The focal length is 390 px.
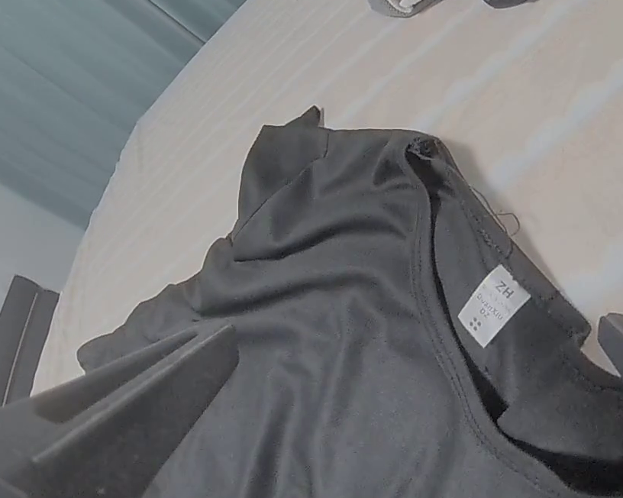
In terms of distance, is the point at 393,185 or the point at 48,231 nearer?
the point at 393,185

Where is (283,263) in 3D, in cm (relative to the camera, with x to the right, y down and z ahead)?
(-2.0, 1.1, 29.7)

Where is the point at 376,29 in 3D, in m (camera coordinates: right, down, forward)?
(0.060, -0.219, 0.354)

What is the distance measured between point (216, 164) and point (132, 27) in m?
1.385

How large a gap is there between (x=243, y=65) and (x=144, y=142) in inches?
23.25

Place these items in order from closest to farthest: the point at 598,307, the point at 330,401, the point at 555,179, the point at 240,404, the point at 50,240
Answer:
the point at 598,307 < the point at 555,179 < the point at 330,401 < the point at 240,404 < the point at 50,240

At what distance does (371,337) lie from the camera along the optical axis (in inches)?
8.45

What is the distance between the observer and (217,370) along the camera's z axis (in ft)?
0.325

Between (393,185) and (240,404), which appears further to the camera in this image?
(240,404)

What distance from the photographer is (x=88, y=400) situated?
72 millimetres

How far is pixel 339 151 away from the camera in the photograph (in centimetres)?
28.5

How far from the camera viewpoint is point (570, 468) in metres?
0.120

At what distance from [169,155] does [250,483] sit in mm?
674

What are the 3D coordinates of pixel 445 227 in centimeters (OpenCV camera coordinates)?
(6.7, -0.9, 19.5)

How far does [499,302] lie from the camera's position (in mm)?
161

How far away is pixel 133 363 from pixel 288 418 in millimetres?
175

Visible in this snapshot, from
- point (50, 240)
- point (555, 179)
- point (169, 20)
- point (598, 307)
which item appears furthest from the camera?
point (50, 240)

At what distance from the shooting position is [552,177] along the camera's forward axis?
165mm

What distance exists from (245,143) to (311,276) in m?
0.278

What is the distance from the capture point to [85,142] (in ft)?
6.552

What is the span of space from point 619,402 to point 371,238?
15.3cm

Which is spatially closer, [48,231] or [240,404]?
[240,404]

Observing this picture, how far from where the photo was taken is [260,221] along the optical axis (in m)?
0.324
